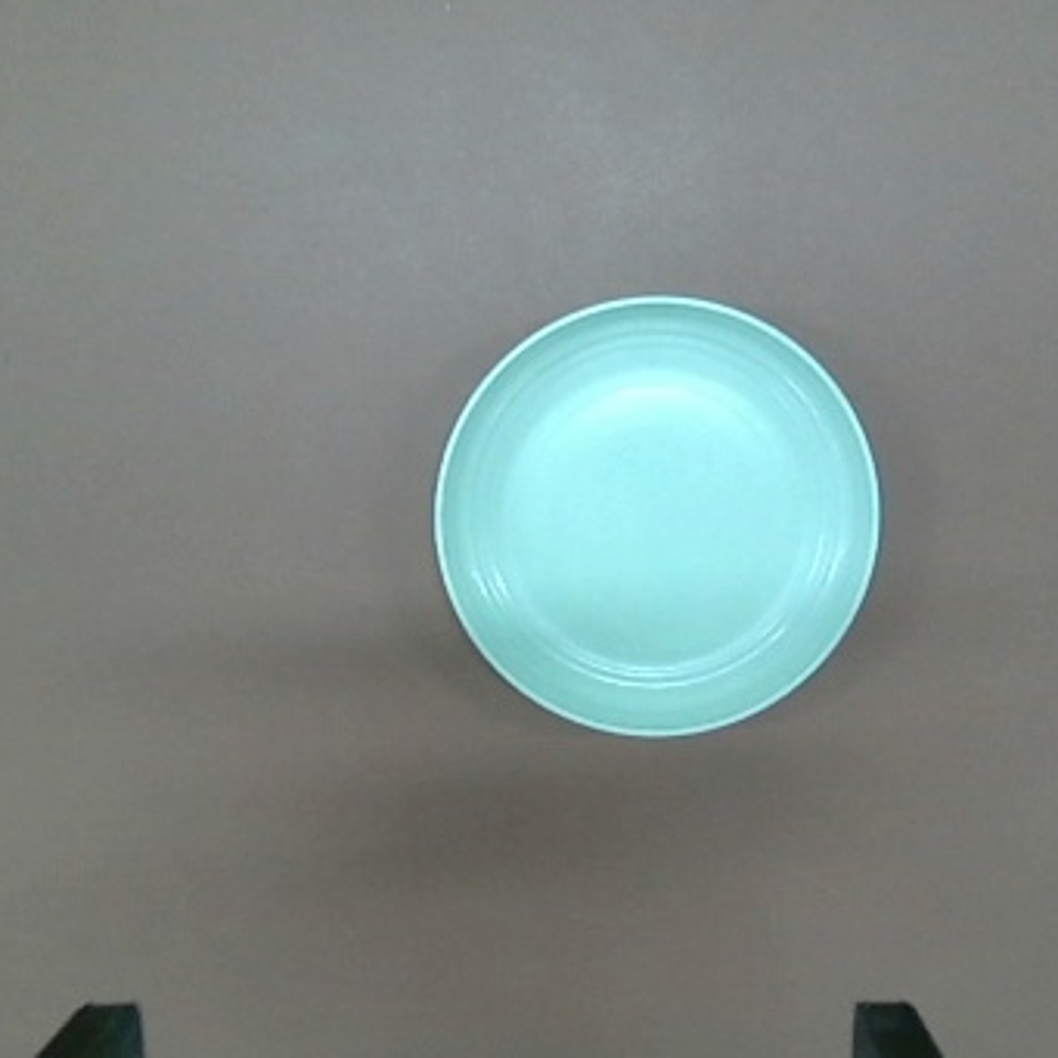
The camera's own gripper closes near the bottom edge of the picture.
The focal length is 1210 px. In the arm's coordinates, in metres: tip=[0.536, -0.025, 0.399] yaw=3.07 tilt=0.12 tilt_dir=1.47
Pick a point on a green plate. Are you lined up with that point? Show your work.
Green plate: pixel (662, 482)
Where the gripper would land: (557, 533)
Error right in the image ≈ 0.049 m
Error up in the image ≈ 0.023 m
Image right, in the arm's axes = (cos(yaw), sin(yaw)) = (cos(3.07), sin(3.07)) = (-0.997, 0.072)
Image up, in the arm's axes = (-sin(yaw), cos(yaw)) = (-0.072, -0.997)
Move = error right × image right + error up × image up = 0.049 × (-0.997, 0.072) + 0.023 × (-0.072, -0.997) = (-0.051, -0.019) m
Goal = tip + move = (0.536, -0.025) + (-0.051, -0.019) = (0.485, -0.044) m
Distance to move = √((-0.051)² + (-0.019)²) = 0.054 m
Lined up (within 0.02 m)? 0.054 ≥ 0.02, so no
